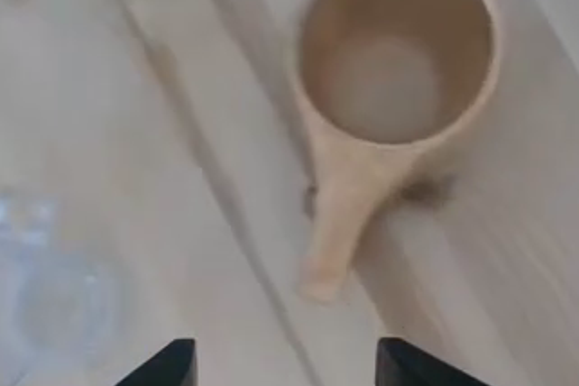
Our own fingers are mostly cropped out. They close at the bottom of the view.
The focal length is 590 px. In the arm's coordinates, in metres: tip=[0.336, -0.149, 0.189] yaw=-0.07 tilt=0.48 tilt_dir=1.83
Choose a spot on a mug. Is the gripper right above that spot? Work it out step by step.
Mug: pixel (394, 83)
Going straight down, the gripper lands at: (319, 342)
Gap right in the picture ≈ 0.040 m
Gap up in the picture ≈ 0.131 m
Picture right, in the arm's axes = (cos(yaw), sin(yaw)) = (cos(-0.07), sin(-0.07)) = (0.998, -0.070)
Picture up, in the arm's axes = (-sin(yaw), cos(yaw)) = (0.070, 0.998)
Move = gap right * picture right + gap up * picture up = 0.040 * (0.998, -0.070) + 0.131 * (0.070, 0.998) = (0.049, 0.128) m
New position = tip + move = (0.336, -0.149) + (0.049, 0.128) = (0.385, -0.021) m
Distance to move = sqrt(0.049^2 + 0.128^2) = 0.137 m
Lined up (within 0.02 m)? 0.137 >= 0.02, so no
